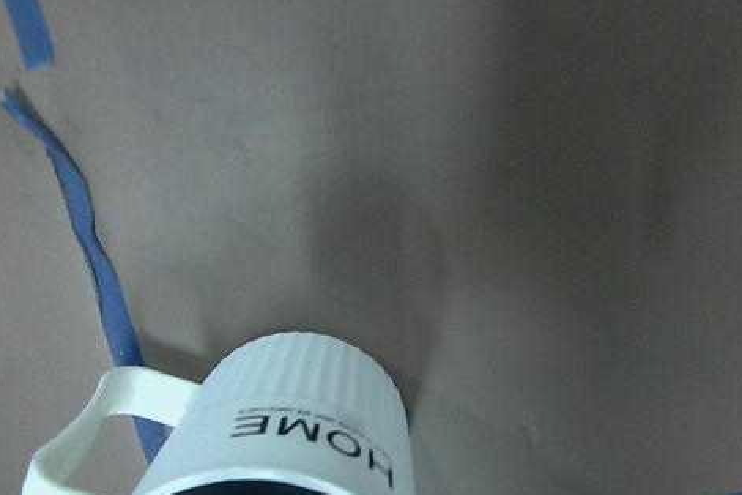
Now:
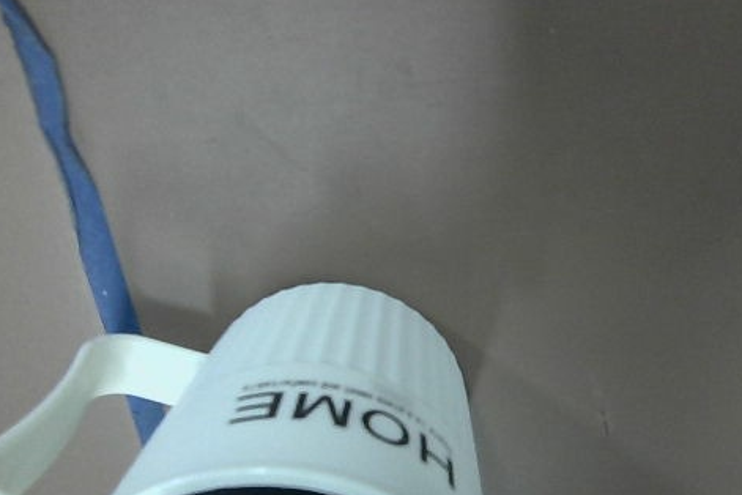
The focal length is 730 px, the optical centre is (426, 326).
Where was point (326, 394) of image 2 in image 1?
[301, 418]
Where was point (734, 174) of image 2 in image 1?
[605, 241]
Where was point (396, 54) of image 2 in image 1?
[342, 165]
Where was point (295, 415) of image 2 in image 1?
[278, 432]
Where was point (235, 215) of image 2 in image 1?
[225, 288]
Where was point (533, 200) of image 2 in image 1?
[454, 268]
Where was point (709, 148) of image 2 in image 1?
[584, 223]
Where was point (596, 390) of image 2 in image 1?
[516, 412]
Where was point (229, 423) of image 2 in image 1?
[230, 436]
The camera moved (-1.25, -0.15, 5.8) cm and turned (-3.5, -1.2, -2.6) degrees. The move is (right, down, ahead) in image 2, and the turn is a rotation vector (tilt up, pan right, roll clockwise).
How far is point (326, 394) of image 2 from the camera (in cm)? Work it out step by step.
In image 1: (301, 418)
Lens distortion: small
With the camera's turn undone = (301, 418) rotated by (3.5, 1.2, 2.6) degrees = (314, 367)
Disparity in y = 367 − 394 = -27 px
Pixels from centre = 367 − 326 = 41 px
Depth = (focal length × move down − pixels from centre × move ahead) / disparity = (730 × (-0.15) − 41 × 5.8) / (-27) = (-109.5 − 237.8) / (-27) = -347.3 / (-27) = 12.9 cm
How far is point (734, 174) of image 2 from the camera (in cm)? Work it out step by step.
In image 1: (605, 241)
Lens distortion: small
With the camera's turn undone = (605, 241) rotated by (3.5, 1.2, 2.6) degrees = (628, 204)
Disparity in x = 628 − 734 = -106 px
Pixels from centre = 628 − 426 = 202 px
Depth = (focal length × move right − pixels from centre × move ahead) / disparity = (730 × (-1.25) − 202 × 5.8) / (-106) = (-912.5 − 1171.6) / (-106) = -2084.1 / (-106) = 19.7 cm
